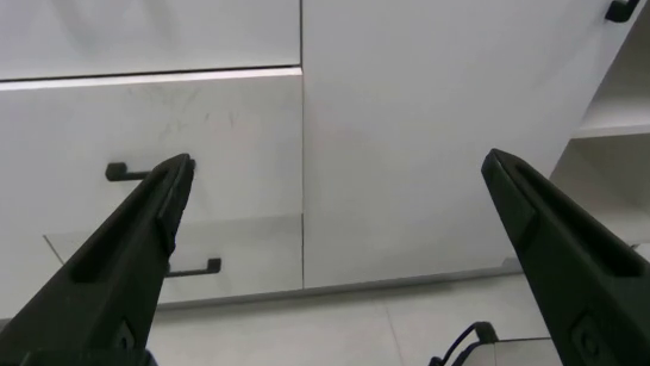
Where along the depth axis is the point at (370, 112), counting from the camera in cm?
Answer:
Looks like 49.1 centimeters.
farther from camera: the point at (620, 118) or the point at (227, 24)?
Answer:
The point at (620, 118) sits farther back.
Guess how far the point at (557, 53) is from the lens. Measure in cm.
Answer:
I'd say 48.8 centimeters.
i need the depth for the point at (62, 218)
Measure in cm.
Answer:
It's 51.1 centimeters away.
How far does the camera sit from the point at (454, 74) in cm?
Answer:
48.0 centimeters from the camera.
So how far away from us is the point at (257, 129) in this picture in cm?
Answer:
Around 46.2 centimeters.
